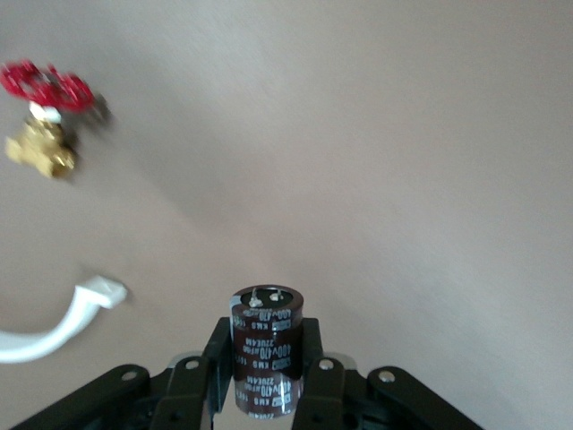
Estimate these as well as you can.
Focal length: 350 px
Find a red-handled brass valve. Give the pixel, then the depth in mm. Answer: <45, 117>, 239 mm
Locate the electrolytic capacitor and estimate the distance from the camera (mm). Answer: <266, 349>, 132 mm
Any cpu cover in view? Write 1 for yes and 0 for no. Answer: 0
